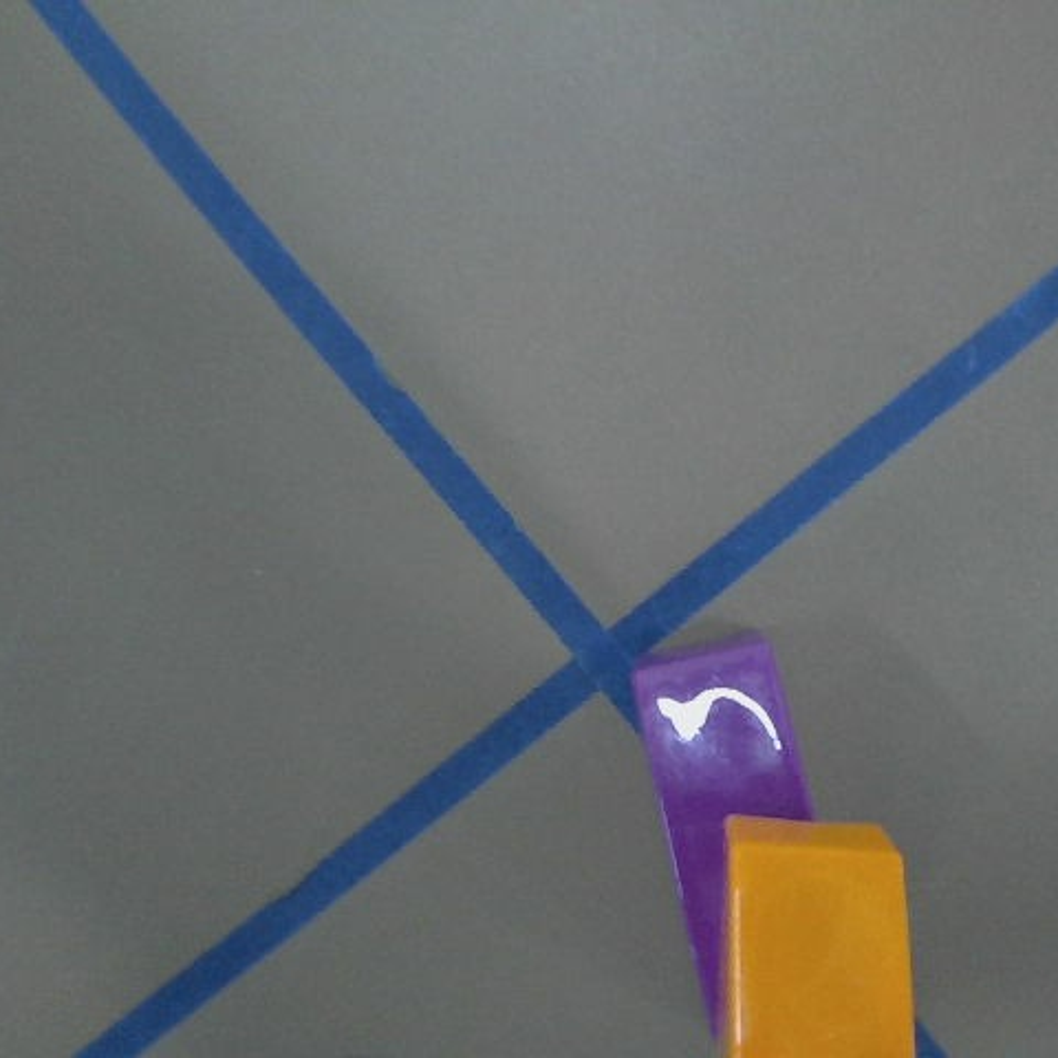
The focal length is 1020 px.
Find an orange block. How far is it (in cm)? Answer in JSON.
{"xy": [816, 909], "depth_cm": 17.8}
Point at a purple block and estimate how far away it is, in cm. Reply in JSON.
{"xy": [717, 732], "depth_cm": 21.5}
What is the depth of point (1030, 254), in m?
0.232
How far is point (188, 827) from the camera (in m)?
0.250
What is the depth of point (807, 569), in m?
0.238
